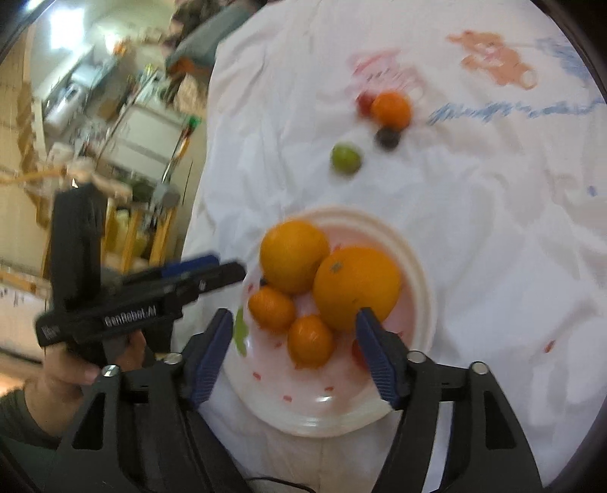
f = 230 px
Let me know the depth of the spot at pixel [123, 209]. The spot at pixel [123, 209] sits about 161 centimeters away.
Which sits in front relative to the camera, the spot at pixel [422, 382] or the spot at pixel [409, 127]? The spot at pixel [422, 382] is the nearer one.
How far into the scene is the spot at pixel [248, 322], counting from the camera? About 23 centimeters.
Of the two, the spot at pixel [466, 123] and the spot at pixel [163, 108], which one is farther back? The spot at pixel [163, 108].
For the log: distance between the spot at pixel [422, 382] and the spot at pixel [123, 209]? The distance is about 221 centimeters.
From the camera, how far is the spot at pixel [173, 310]? 12 centimeters, roughly.
how far the spot at pixel [409, 127] from the spot at pixel [466, 123] ~6 centimeters
